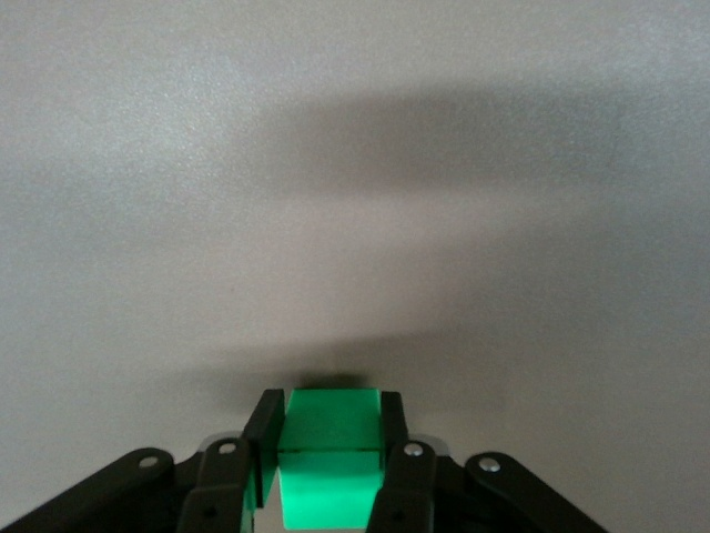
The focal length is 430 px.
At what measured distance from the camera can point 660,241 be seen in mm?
147

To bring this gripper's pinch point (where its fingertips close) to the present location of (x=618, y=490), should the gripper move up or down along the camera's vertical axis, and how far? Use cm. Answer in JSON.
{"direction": "down", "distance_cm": 3.0}

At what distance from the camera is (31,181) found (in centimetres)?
14.6

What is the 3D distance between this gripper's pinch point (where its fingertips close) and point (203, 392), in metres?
0.053

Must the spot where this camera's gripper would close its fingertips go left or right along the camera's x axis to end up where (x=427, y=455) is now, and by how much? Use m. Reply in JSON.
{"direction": "right", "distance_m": 0.029}

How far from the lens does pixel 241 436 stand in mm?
128

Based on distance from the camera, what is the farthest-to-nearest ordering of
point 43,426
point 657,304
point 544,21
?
point 43,426, point 657,304, point 544,21

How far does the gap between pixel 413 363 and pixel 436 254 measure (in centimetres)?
4.3

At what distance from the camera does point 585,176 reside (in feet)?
0.463

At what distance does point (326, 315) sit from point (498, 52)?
0.103 m

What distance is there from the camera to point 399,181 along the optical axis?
143 millimetres

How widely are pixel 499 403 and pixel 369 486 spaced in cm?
6.3

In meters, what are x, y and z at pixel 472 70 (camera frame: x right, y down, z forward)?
(0.035, -0.062, 0.132)

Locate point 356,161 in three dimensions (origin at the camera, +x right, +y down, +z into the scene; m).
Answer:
(-0.001, -0.036, 0.141)

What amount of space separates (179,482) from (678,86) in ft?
0.607

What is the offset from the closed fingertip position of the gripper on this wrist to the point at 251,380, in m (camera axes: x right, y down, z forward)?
(-0.031, -0.020, 0.003)

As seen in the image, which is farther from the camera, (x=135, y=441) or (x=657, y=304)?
(x=135, y=441)

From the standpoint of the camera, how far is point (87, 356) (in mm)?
166

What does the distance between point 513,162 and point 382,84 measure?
0.161ft

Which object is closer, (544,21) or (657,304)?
(544,21)

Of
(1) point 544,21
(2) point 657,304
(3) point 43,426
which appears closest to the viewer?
(1) point 544,21

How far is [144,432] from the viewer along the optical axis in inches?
6.93

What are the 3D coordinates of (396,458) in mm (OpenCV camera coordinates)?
(10, 49, 113)

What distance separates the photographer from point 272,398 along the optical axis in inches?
6.00

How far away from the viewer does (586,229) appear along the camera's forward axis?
0.147 meters

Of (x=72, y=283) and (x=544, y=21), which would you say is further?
(x=72, y=283)

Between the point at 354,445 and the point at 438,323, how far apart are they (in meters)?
0.053
